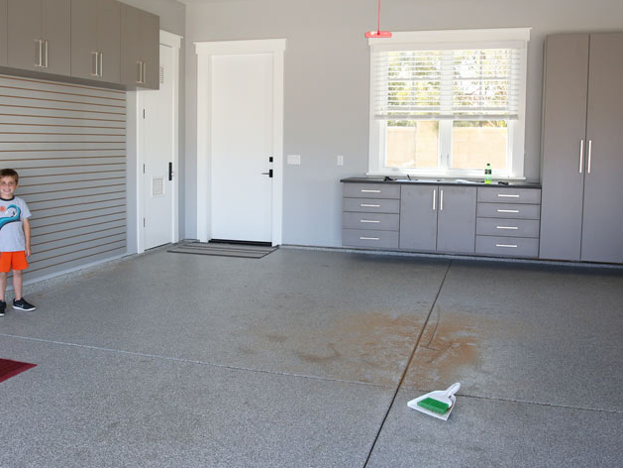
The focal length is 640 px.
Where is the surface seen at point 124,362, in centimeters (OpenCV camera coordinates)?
(-111, 76, 378)

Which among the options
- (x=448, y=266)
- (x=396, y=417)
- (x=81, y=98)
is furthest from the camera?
(x=448, y=266)

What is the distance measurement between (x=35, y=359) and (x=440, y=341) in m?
2.57

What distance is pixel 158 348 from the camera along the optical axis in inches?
159

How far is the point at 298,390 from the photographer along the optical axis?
3472mm

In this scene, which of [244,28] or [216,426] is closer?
[216,426]

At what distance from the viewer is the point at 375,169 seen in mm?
7422

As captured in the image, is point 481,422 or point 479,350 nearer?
point 481,422

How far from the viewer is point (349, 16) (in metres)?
7.24

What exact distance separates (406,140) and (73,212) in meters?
3.73

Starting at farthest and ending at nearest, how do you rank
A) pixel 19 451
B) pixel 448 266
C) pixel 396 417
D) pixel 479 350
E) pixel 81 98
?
pixel 448 266 > pixel 81 98 > pixel 479 350 > pixel 396 417 > pixel 19 451

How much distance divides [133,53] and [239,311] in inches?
111

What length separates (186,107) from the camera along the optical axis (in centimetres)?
779

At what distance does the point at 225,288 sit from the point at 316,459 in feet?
10.1

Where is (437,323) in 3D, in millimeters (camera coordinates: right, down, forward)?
(903, 644, 4792)

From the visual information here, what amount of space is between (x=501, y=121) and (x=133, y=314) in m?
4.52

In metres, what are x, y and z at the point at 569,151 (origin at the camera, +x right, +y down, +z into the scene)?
(2.55, -0.83, 6.57)

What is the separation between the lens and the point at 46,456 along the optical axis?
105 inches

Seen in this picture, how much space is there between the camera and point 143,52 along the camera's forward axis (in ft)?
20.1

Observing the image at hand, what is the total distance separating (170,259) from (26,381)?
11.5 ft

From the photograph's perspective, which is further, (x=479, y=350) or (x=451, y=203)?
(x=451, y=203)

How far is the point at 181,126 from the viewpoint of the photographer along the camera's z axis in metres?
7.71

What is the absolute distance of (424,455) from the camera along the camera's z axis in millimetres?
2827
